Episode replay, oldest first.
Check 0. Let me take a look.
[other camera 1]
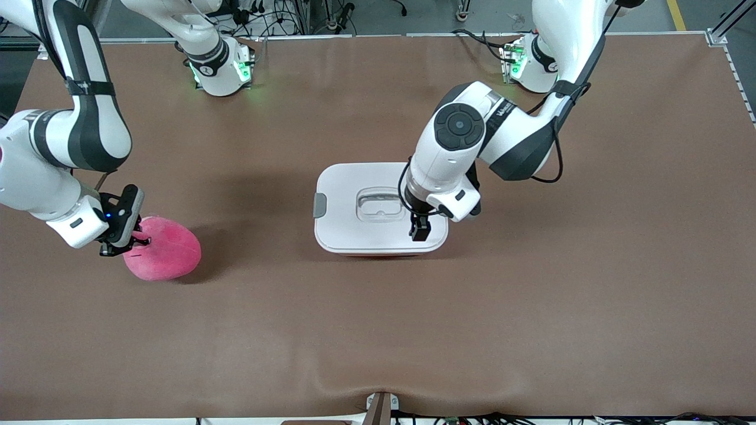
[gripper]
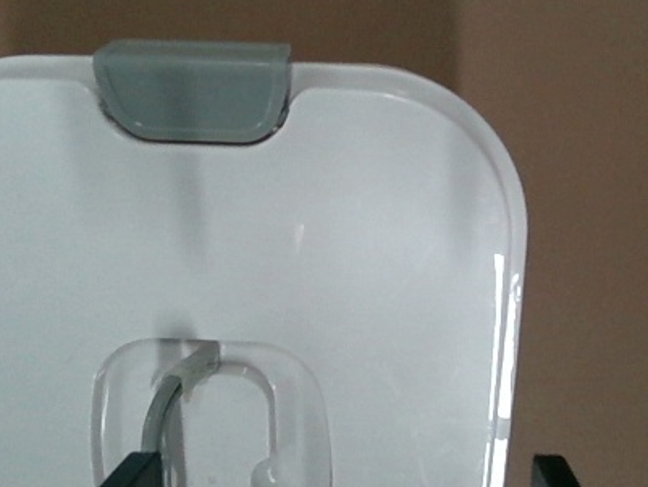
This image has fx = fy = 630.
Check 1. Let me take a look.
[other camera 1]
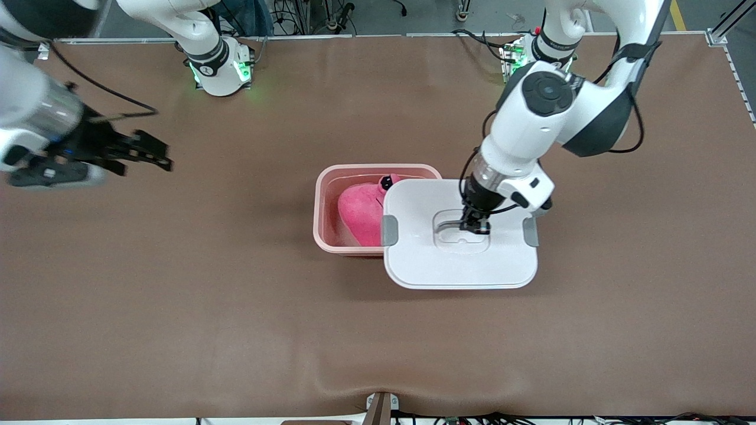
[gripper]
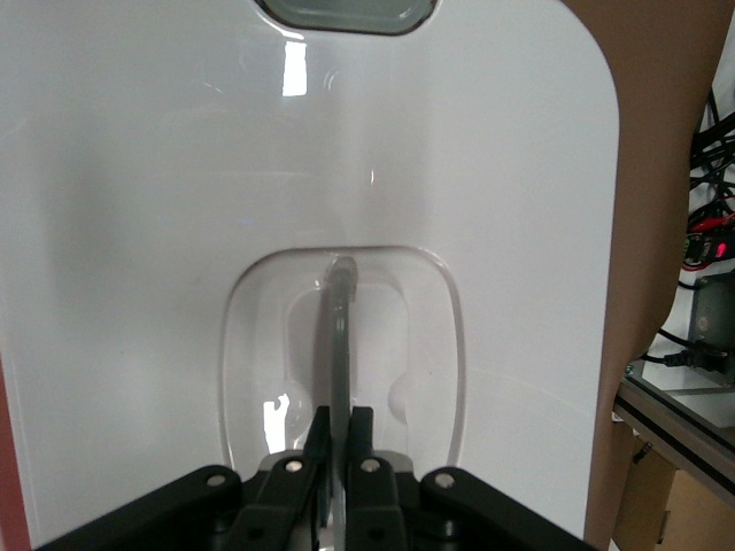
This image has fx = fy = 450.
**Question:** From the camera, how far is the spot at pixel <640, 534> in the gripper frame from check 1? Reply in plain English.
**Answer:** The camera is separated from the spot at pixel <640, 534> in the gripper frame from check 1 by 567mm.

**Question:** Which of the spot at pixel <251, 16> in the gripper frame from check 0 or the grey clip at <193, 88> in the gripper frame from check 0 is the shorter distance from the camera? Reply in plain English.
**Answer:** Looking at the spot at pixel <251, 16> in the gripper frame from check 0 and the grey clip at <193, 88> in the gripper frame from check 0, what sits nearer the lens is the grey clip at <193, 88> in the gripper frame from check 0.

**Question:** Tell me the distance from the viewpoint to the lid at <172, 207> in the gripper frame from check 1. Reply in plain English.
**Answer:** The z-distance from the camera to the lid at <172, 207> in the gripper frame from check 1 is 159mm.

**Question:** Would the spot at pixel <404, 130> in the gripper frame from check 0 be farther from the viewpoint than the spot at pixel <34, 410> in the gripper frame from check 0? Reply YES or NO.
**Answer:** NO

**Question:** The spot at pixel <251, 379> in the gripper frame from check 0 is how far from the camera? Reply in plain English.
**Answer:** The range from the camera to the spot at pixel <251, 379> in the gripper frame from check 0 is 249mm.

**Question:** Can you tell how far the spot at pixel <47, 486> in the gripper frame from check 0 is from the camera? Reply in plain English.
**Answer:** The spot at pixel <47, 486> in the gripper frame from check 0 appears at a camera distance of 274mm.

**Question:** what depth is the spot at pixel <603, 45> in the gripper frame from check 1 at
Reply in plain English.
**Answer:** The estimated depth of the spot at pixel <603, 45> in the gripper frame from check 1 from the camera is 409mm.

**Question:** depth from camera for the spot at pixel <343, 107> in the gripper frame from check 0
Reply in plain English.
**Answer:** The spot at pixel <343, 107> in the gripper frame from check 0 has a depth from the camera of 212mm.

